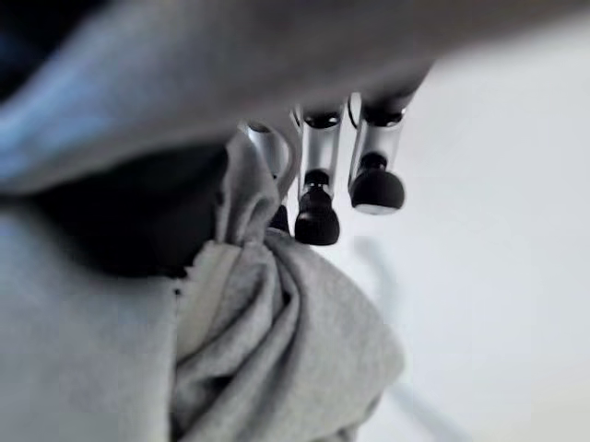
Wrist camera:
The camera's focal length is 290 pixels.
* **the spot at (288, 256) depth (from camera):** 8.9 cm
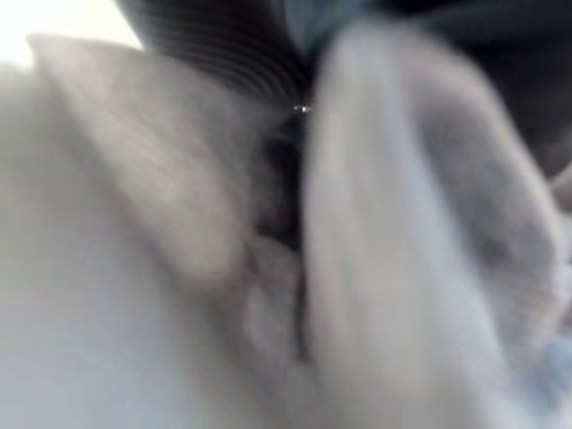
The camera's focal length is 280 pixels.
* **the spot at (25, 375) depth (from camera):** 7.7 cm
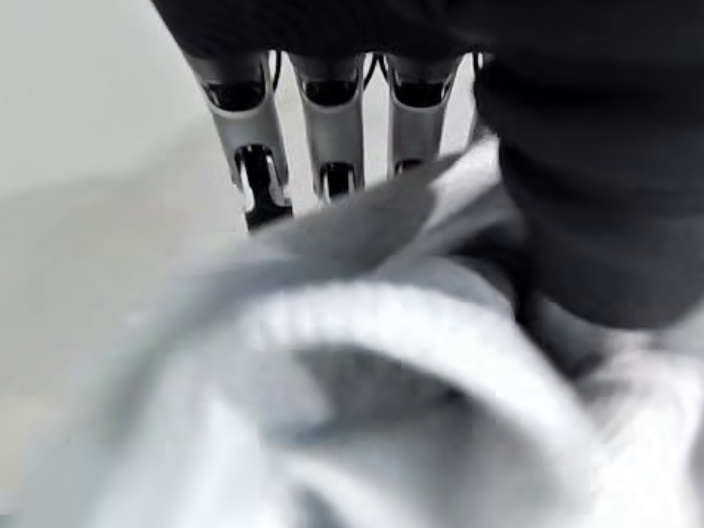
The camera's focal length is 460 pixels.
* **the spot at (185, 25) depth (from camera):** 8.3 cm
